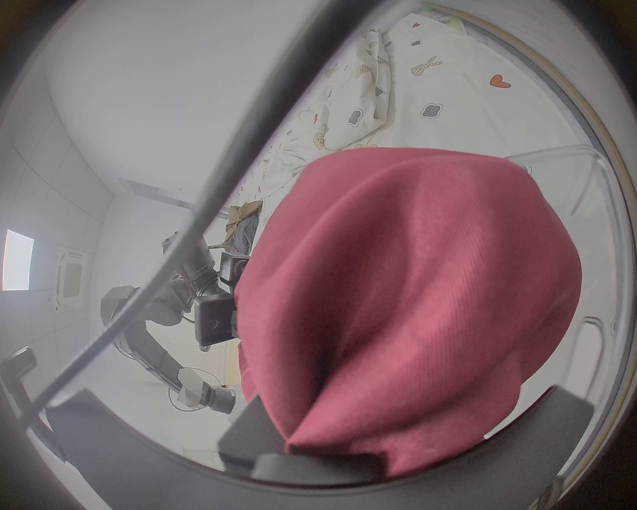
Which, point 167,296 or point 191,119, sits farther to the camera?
point 191,119

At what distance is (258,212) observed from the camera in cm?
106.4

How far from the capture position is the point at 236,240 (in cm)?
98.2

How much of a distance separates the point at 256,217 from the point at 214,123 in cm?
81.2

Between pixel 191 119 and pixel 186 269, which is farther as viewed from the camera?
pixel 191 119

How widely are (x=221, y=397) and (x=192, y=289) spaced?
1.528 ft

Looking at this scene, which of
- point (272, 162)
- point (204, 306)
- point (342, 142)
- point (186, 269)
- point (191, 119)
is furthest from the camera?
point (191, 119)

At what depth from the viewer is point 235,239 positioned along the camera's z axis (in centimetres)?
98.9

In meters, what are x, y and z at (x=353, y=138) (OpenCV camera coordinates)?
(0.084, -0.280, 0.358)

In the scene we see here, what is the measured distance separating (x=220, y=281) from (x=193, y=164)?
6.385 ft

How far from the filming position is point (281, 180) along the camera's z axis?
30.25 inches

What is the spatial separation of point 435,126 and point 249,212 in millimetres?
1018

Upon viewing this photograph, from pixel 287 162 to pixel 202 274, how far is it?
0.577m

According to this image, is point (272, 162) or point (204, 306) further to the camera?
point (272, 162)

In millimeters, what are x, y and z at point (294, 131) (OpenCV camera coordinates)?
(-110, -578, 696)

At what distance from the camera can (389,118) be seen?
0.965ft

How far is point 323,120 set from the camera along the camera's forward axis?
442mm

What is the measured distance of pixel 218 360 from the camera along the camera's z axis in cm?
261.3

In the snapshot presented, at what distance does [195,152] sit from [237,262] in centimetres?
177.0

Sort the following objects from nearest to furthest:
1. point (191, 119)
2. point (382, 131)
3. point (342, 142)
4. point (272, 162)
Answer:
point (382, 131)
point (342, 142)
point (272, 162)
point (191, 119)

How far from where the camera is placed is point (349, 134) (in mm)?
351

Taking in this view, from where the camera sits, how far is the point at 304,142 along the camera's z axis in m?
0.505

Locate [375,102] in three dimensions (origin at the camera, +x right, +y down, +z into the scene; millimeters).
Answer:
(125, -332, 286)
